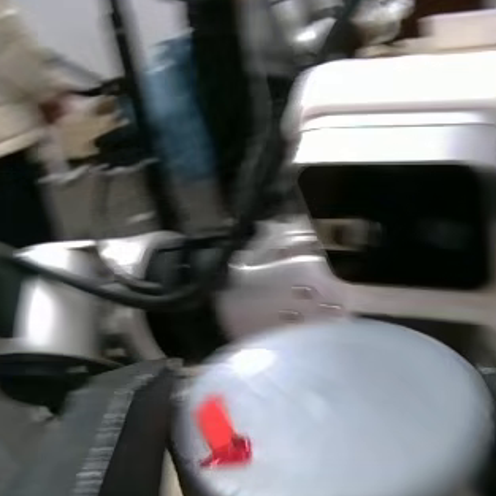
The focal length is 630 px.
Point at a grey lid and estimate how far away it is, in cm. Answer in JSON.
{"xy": [363, 419], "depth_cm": 9.4}
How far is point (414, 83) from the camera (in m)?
0.118
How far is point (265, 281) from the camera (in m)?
0.221
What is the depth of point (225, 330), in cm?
24.5
